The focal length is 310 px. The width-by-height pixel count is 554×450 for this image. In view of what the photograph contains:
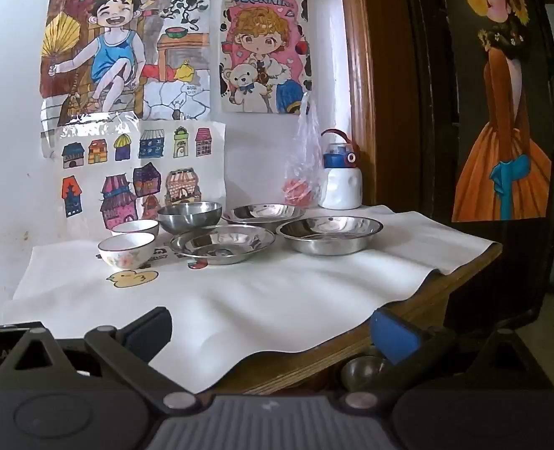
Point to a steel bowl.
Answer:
(190, 216)

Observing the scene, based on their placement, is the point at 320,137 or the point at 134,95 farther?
the point at 320,137

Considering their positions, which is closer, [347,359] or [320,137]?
[347,359]

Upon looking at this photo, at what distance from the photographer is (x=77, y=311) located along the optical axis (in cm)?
28.9

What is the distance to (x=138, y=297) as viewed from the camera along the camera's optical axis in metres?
0.33

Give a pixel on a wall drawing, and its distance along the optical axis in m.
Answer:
(263, 45), 0.684 m

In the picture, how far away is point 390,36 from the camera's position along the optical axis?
2.336 ft

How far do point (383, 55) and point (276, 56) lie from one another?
11.33 inches

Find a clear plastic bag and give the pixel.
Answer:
[302,170]

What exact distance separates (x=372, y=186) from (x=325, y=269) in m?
0.45

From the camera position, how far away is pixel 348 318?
285mm

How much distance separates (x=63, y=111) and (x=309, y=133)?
540mm

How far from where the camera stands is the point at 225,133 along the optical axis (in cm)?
68.7

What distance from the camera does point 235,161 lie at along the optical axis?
2.345ft

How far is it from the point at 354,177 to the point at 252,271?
0.42 metres

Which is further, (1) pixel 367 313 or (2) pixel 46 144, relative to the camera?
(2) pixel 46 144

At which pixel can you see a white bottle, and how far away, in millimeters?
(341,183), 718 millimeters

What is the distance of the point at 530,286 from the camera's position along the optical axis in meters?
1.06

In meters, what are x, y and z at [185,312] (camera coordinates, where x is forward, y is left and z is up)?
(0.303, 0.094, -0.090)

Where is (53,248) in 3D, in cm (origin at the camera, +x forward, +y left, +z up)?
(49.2, 43.6, -4.3)

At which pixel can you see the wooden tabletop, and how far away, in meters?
(414, 304), 0.309 meters

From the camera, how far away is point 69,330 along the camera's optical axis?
252 millimetres
